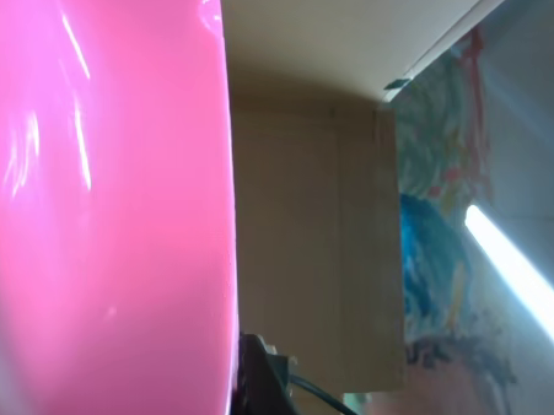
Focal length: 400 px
what is distance of the spot at pixel x=469, y=146 to the camera
Round it. Write numbers in words. Two hundred fifty-five centimetres.
depth of the spot at pixel x=297, y=184
Round it. Write numbers in words. Eighty-eight centimetres.
is the spot at pixel x=359, y=16 more distant from the lens than the spot at pixel x=538, y=398 No.
What's the distance from my viewpoint to the spot at pixel x=428, y=278? Round it. Write numbers in words. Two hundred seventy-two centimetres.
Depth reading at the spot at pixel x=547, y=198? Round it. Write numbers in words. Two hundred thirty-three centimetres.
distance from the spot at pixel x=359, y=16 to the spot at pixel x=469, y=146? Round it. Write numbers in words. Two hundred twenty-one centimetres.
